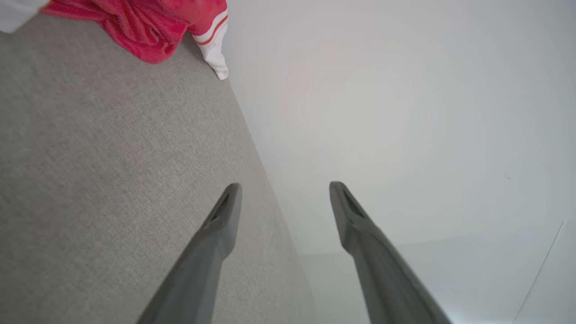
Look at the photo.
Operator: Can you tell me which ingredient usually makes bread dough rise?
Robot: Yeast
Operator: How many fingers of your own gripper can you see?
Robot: Two fingers
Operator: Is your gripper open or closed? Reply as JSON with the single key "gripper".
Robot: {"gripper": "open"}
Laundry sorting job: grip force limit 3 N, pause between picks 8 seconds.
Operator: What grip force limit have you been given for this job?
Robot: 3 N
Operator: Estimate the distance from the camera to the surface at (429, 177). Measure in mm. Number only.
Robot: 642
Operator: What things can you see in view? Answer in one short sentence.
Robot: I can see red and white cloth, a grey surface, a pale wall and my gripper's fingers.
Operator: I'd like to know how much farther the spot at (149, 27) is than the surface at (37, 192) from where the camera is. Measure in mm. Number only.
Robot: 59
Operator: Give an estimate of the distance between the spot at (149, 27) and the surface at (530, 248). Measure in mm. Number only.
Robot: 1278
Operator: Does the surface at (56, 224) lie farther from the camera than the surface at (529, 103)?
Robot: Nope.
